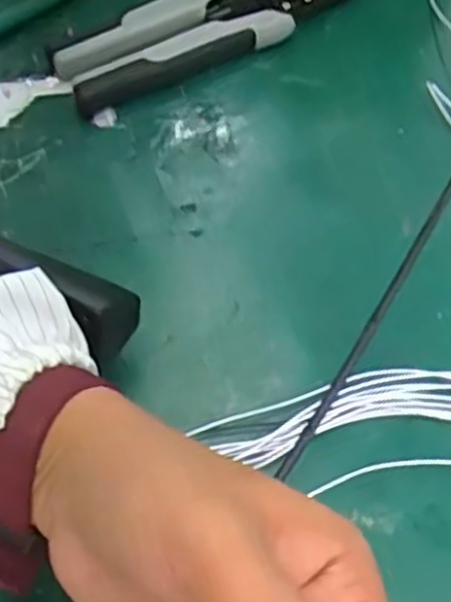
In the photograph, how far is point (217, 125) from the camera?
0.411m

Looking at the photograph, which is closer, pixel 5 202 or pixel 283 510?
pixel 283 510

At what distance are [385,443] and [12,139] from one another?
0.242 m

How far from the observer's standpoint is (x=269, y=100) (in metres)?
0.421

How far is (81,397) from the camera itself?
245mm

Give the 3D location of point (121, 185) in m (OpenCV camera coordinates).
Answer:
(-0.053, -0.058, 0.396)

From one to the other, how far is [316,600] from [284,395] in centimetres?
14.9

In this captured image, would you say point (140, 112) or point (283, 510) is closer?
point (283, 510)

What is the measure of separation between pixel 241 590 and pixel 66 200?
0.854ft

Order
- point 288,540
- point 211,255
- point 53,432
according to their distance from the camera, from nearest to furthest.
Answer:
point 288,540 → point 53,432 → point 211,255

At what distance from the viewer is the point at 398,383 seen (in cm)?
33.9

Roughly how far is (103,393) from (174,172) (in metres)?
0.180

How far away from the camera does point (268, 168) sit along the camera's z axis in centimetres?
40.2

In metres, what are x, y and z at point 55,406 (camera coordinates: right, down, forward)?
(-0.056, 0.035, 0.245)

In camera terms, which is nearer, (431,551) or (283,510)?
(283,510)

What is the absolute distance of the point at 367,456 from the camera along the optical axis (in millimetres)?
319

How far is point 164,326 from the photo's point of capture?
35.4 centimetres

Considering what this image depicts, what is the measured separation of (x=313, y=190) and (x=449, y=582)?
0.680ft

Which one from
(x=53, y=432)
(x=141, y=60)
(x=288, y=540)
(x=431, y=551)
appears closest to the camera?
(x=288, y=540)

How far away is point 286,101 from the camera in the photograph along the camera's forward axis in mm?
420

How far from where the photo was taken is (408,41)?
17.55 inches

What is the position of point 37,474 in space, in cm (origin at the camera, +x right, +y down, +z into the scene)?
(-6.2, 5.7, 24.2)

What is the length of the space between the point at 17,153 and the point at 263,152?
127 millimetres
